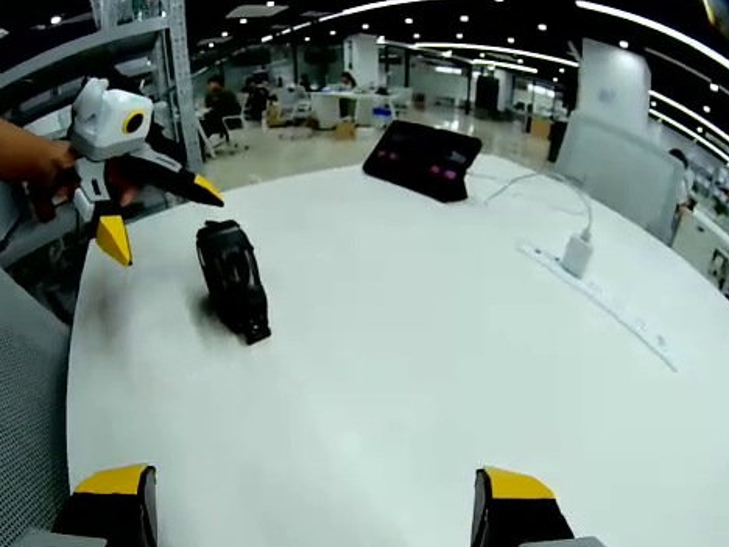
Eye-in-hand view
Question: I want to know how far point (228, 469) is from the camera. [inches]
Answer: About 6.7 in.

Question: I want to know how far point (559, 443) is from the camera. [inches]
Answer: About 7.8 in.

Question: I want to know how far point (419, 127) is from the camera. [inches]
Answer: About 25.1 in.

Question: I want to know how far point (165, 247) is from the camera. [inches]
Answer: About 15.7 in.

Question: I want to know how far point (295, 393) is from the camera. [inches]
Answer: About 9.0 in.

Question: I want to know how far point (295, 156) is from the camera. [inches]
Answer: About 127.8 in.

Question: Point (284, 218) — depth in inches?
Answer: That's 17.8 in.

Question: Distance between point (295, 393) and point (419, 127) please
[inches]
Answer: The distance is about 23.3 in.

